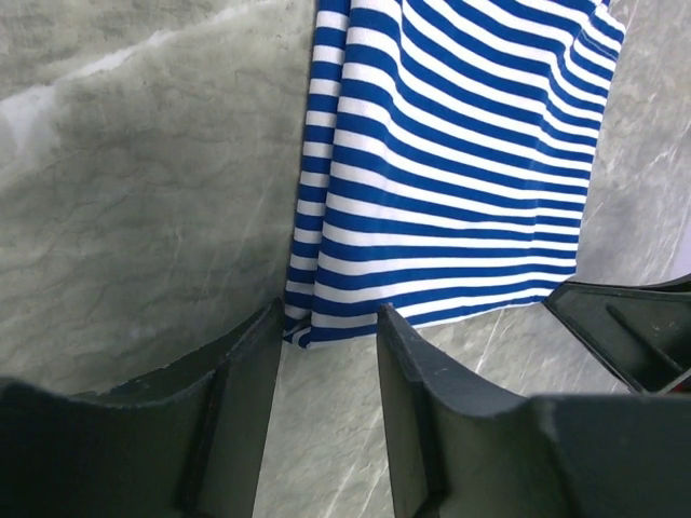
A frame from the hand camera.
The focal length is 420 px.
Operator: the camera and the surface at (510, 375) more than 20 centimeters apart?
Robot: yes
Operator: distance from camera to the surface at (141, 192) (centimeters)? Round it. Leave out the unit.
Robot: 11
Operator: Can you estimate how far the surface at (192, 93) is from the surface at (258, 370) (centimeters)? Round it. Leave out the unit.
Robot: 8
Operator: I'd like the distance from the camera to the surface at (192, 93). (in centimeters) Round it. Leave out the unit.
Robot: 11
Operator: Depth of the surface at (415, 496) from the viewer (centimeters)? Round it. Leave out the unit.
Robot: 7
Operator: Which one is less deep in the scene, the surface at (258, 370) or the surface at (138, 396)?
Robot: surface at (138, 396)
Operator: Work out how far the surface at (415, 496) is from the surface at (138, 396). (in centimeters) Round it. Leave out the unit.
Robot: 5
Operator: how far away is the surface at (420, 460) from the camera in this shot
(in centimeters) Round it. Leave out the unit.
Robot: 6
